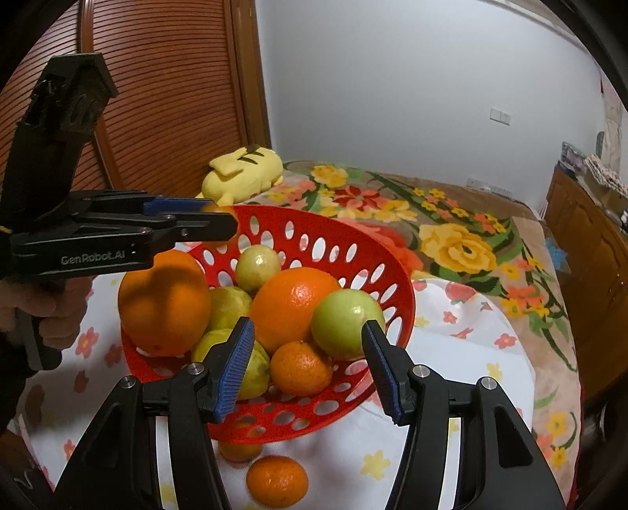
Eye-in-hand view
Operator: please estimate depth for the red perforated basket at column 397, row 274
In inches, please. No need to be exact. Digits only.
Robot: 7
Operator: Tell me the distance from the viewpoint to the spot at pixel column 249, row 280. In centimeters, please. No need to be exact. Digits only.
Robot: 24
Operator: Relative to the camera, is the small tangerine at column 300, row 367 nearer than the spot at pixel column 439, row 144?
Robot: yes
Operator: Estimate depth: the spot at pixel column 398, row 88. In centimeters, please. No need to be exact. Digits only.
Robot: 136
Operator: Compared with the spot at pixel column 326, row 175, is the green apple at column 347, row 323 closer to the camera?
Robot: yes
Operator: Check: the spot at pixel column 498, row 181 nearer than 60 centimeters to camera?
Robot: no
